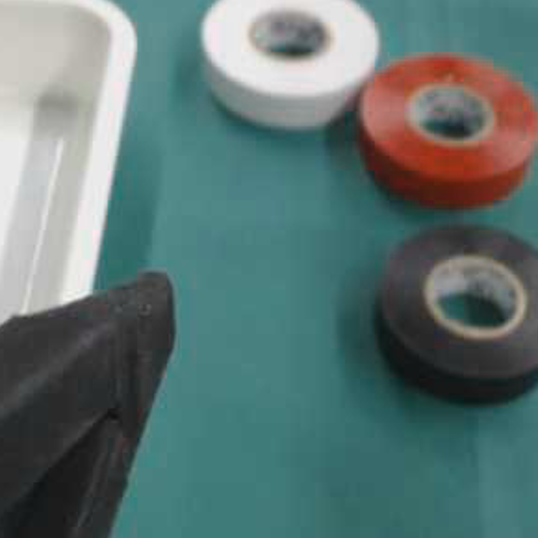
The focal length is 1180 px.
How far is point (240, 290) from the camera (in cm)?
44.1
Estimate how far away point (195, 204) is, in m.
0.466
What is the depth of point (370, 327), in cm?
43.6
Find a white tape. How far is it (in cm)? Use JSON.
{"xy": [290, 47], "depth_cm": 52.9}
